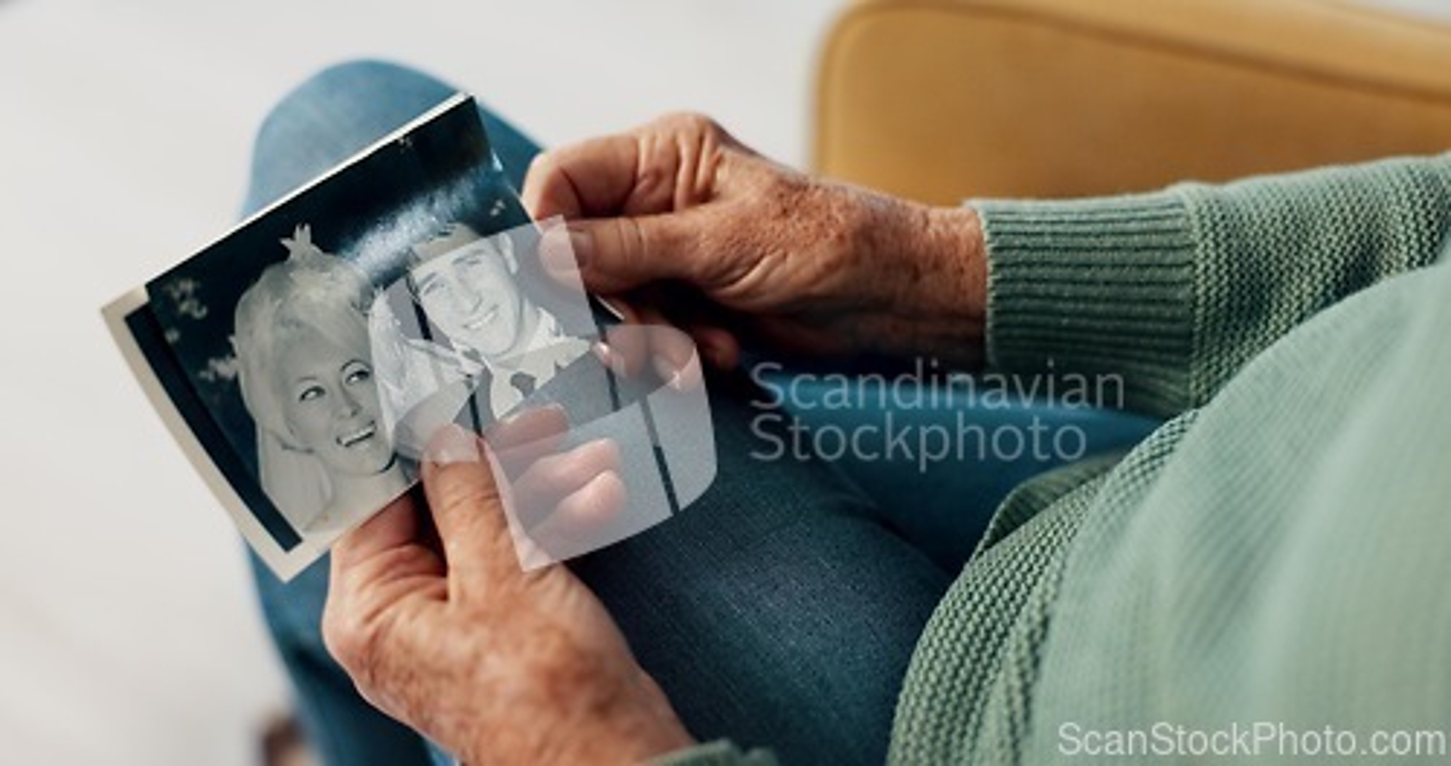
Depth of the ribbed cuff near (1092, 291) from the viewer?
The depth is 74.1 cm.
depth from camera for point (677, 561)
Roughly 68.3 cm.
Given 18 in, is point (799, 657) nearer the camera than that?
nope
